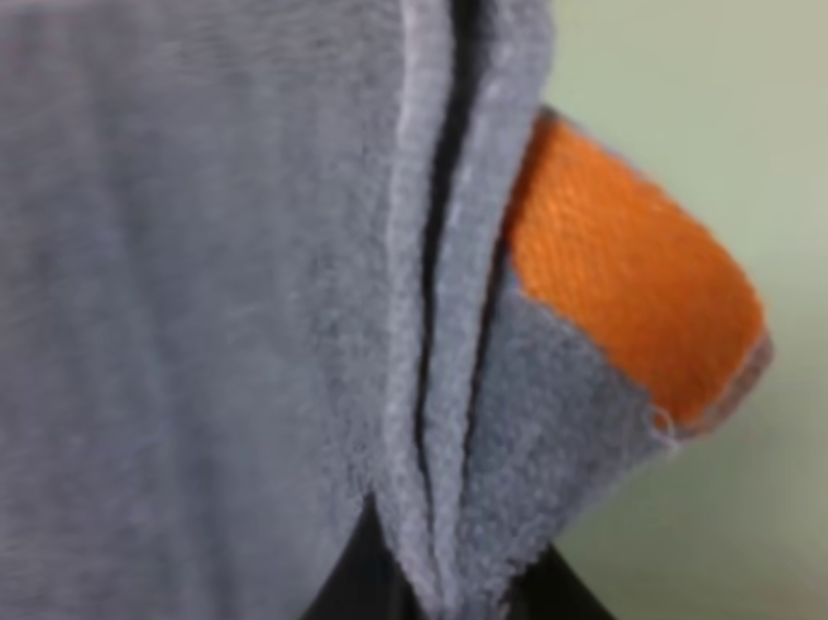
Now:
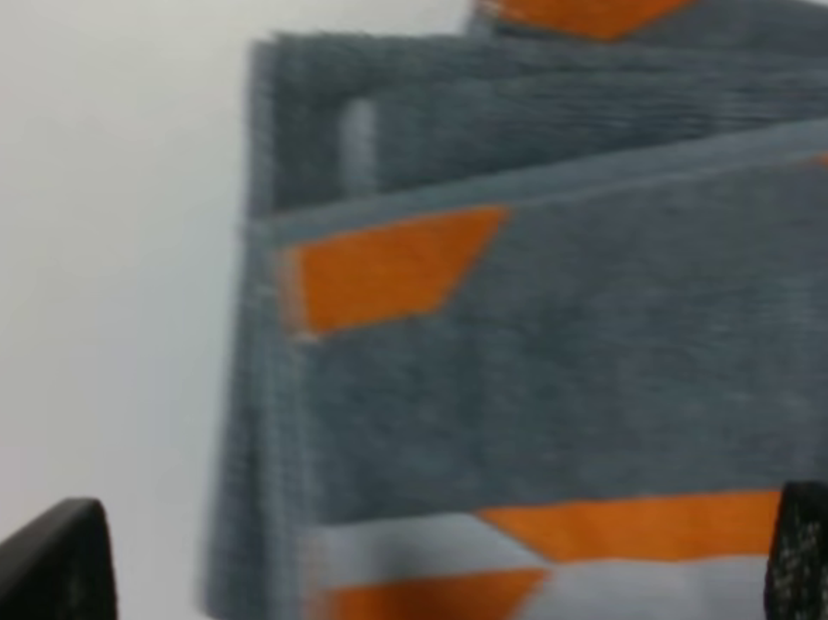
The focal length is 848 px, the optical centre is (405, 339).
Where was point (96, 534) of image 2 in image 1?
on the gripper
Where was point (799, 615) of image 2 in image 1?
on the gripper
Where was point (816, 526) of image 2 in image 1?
on the gripper
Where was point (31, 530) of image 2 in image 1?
on the gripper
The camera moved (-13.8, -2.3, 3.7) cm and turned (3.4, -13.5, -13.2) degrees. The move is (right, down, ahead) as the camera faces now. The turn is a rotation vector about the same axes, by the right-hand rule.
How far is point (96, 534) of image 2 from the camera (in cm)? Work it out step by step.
Same point in image 1: it moves with the camera, so can't triangulate
Estimated depth ≈ 11.5 cm
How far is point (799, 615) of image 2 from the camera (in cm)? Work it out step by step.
Same point in image 1: it moves with the camera, so can't triangulate
Estimated depth ≈ 11.1 cm
